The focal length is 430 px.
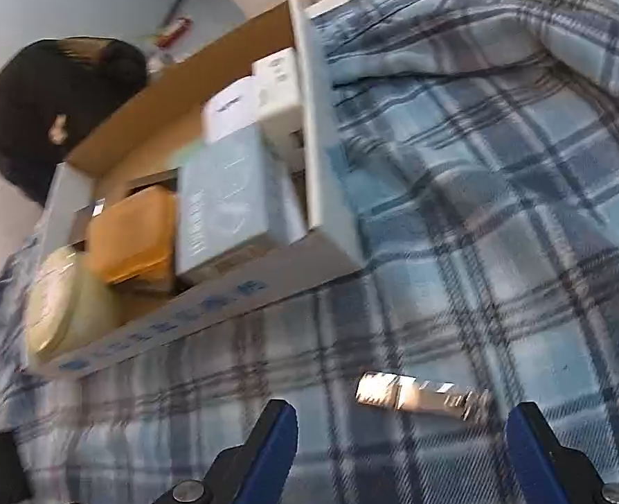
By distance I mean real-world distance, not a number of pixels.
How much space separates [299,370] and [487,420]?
3.11 inches

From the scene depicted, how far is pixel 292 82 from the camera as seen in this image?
18.5 centimetres

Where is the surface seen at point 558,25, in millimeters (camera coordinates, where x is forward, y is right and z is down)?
(145, 102, -104)

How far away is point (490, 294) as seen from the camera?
0.471 ft

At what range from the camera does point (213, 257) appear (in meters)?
0.173

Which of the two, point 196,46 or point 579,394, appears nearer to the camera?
point 579,394

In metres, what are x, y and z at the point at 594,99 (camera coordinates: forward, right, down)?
(0.152, 0.123, -0.074)

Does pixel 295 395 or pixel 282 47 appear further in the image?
pixel 282 47

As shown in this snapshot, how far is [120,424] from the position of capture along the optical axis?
0.721 feet

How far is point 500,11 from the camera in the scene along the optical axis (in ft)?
0.531

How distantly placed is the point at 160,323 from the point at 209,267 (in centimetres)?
4.3

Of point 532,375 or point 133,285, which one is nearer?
point 532,375

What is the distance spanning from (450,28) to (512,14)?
3.8 cm

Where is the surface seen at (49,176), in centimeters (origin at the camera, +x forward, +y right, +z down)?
(133.0, -96.2, -29.3)

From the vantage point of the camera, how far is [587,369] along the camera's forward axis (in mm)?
113

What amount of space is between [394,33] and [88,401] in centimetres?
29.9

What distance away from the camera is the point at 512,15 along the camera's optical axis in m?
0.157

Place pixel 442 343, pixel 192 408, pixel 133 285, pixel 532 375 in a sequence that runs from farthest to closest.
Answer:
pixel 133 285
pixel 192 408
pixel 442 343
pixel 532 375

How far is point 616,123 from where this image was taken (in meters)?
0.143

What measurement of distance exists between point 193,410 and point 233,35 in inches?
9.00

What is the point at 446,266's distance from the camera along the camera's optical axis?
156 millimetres

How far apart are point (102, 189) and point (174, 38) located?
302.3cm

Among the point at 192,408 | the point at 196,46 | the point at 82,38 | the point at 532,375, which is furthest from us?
the point at 196,46
